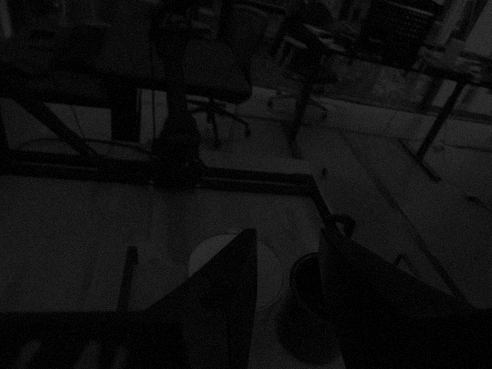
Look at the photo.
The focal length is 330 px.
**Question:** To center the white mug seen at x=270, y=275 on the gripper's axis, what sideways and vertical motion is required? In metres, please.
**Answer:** left 0.002, down 0.137

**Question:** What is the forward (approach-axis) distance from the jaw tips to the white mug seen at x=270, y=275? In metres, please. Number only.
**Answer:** 0.172

